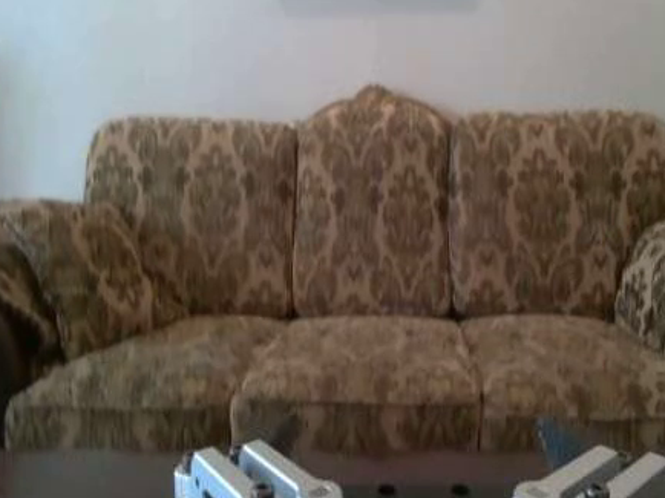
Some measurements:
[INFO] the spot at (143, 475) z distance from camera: 2.3 ft
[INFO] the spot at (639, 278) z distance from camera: 4.6 ft
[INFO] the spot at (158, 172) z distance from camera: 5.8 ft
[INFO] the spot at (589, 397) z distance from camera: 3.3 ft
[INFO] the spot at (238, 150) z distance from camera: 5.7 ft
